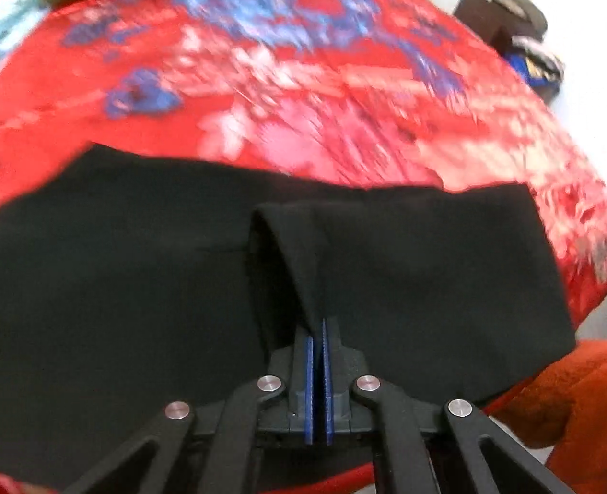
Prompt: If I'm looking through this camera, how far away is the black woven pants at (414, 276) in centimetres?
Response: 16.2 centimetres

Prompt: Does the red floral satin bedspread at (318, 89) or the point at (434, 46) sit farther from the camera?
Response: the point at (434, 46)

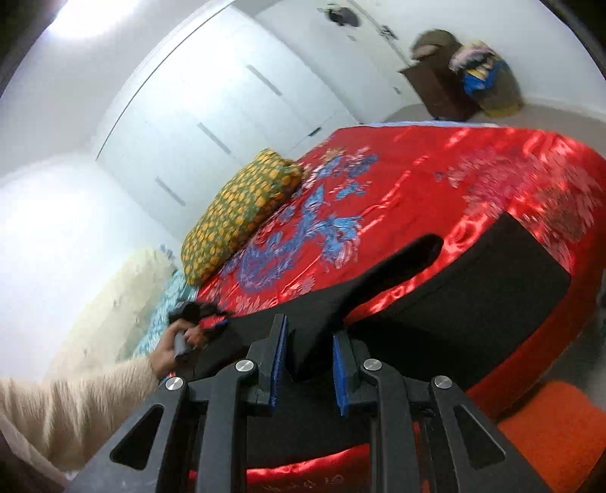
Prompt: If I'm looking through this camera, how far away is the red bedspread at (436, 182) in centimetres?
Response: 37.4 centimetres

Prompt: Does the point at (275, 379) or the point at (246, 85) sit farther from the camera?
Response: the point at (246, 85)

